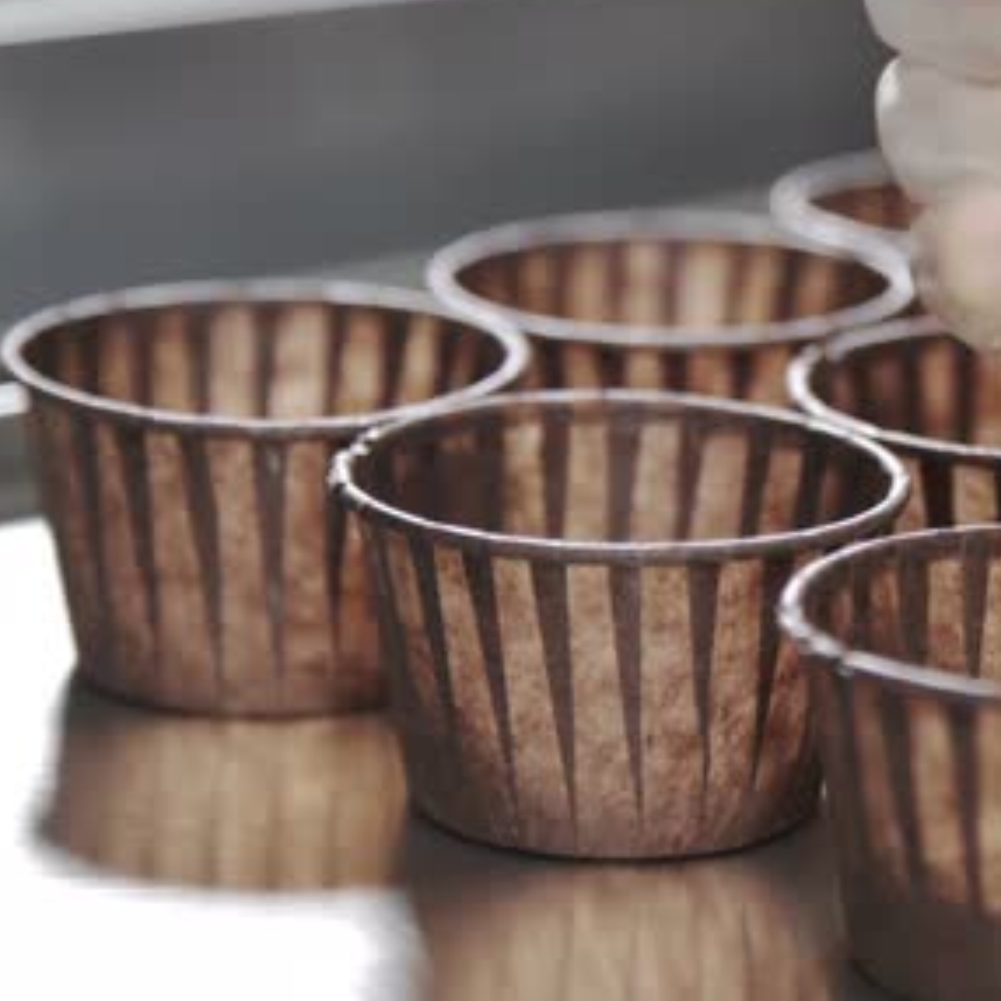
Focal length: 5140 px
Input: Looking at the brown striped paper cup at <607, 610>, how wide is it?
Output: around 6.6 centimetres
